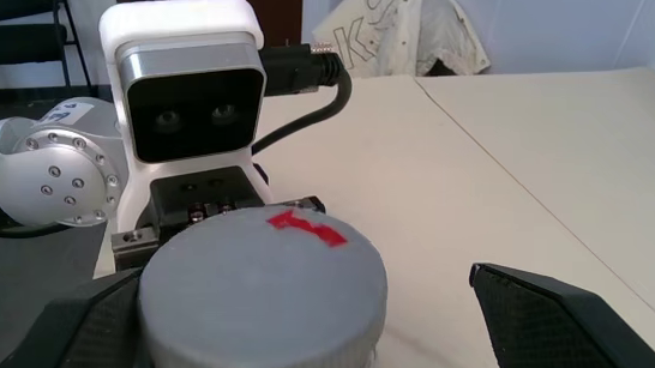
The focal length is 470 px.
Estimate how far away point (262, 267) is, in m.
0.09
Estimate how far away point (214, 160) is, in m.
0.17
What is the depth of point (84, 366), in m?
0.07
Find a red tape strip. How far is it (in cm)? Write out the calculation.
Pixel: (330, 236)
Opposite edges: (275, 215), (347, 241)
Apparent size = √((347 − 275)² + (241 − 215)²) = 77 px
Physical size ≈ 1.7 cm
Depth = focal length × physical size ÷ apparent size = 470 × 1.7 ÷ 77 = 10.4 cm
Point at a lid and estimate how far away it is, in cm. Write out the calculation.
Pixel: (264, 299)
Opposite edges: (139, 303), (385, 303)
Apparent size = 385 − 139 = 246 px
Physical size ≈ 4.5 cm
Depth = focal length × physical size ÷ apparent size = 470 × 4.5 ÷ 246 = 8.6 cm
